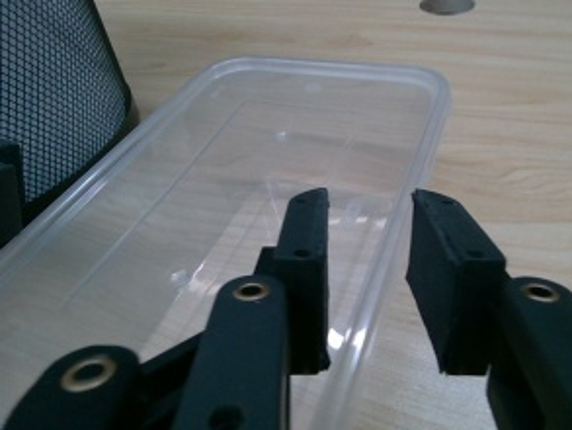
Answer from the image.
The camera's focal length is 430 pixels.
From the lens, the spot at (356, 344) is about 0.16m away.
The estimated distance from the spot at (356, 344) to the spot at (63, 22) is 0.23m.
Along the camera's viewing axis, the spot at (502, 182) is 0.21m out.
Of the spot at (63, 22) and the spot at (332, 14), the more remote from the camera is the spot at (332, 14).
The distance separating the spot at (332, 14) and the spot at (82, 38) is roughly 0.23m.
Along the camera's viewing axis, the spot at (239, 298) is 0.07m out.
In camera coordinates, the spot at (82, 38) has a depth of 0.26m.
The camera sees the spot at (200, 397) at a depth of 0.05m.
